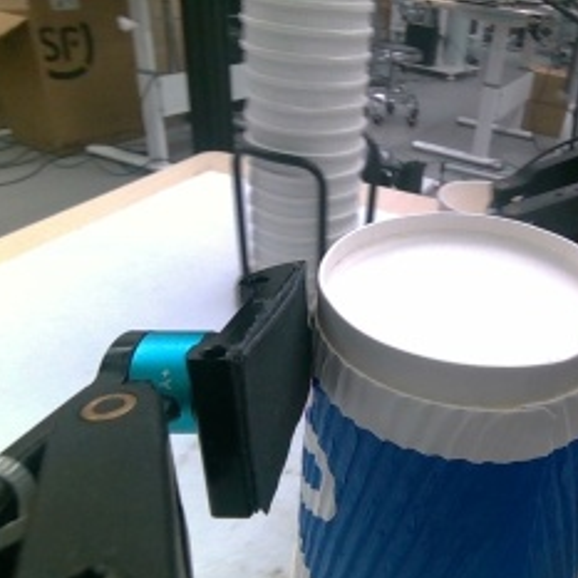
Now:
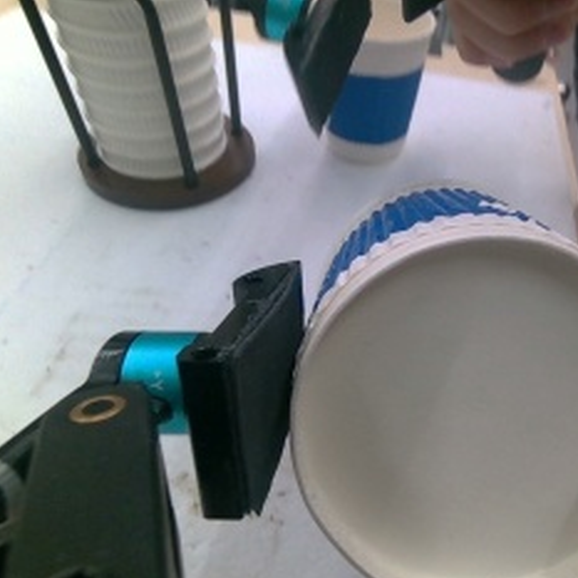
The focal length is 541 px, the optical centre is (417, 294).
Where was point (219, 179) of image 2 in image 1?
hidden
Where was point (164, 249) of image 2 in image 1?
hidden
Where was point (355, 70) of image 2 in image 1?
hidden
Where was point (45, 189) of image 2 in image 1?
[207, 308]
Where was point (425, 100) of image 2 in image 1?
hidden
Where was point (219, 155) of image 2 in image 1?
hidden
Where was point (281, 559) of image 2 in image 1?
out of view
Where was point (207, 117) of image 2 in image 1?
hidden
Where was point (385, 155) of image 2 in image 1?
hidden
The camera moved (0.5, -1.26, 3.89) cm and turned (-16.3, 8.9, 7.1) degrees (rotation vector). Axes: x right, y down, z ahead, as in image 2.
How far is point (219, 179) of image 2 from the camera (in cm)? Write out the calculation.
Match in image 1: hidden, so can't triangulate
Estimated depth ~ 33.7 cm
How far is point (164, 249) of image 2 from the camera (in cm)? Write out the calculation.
Match in image 1: hidden, so can't triangulate
Estimated depth ~ 30.5 cm
